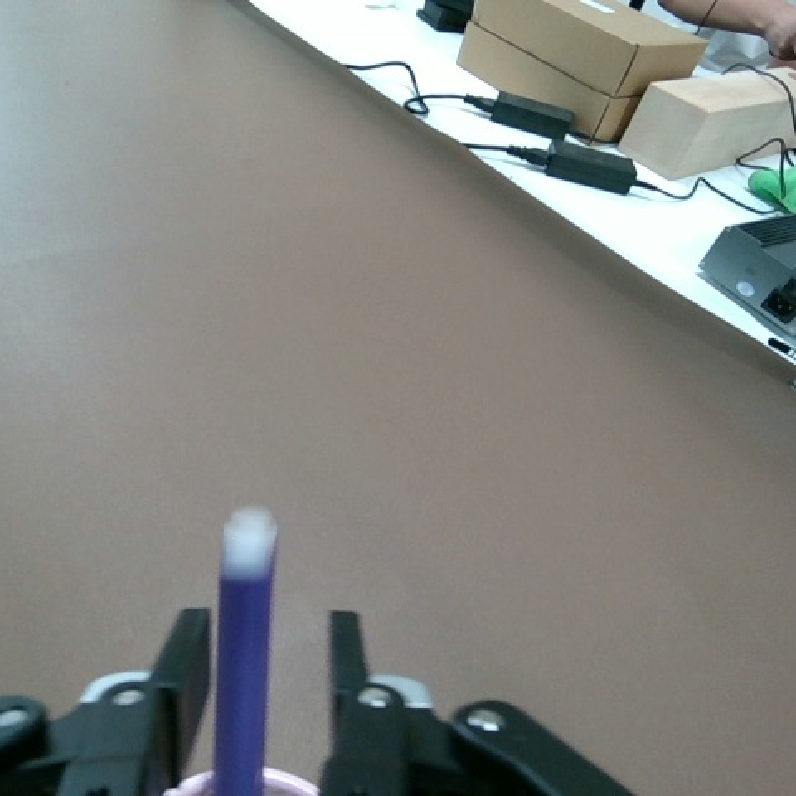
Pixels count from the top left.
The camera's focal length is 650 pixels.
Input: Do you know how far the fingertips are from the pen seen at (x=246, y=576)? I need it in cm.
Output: 4.6 centimetres
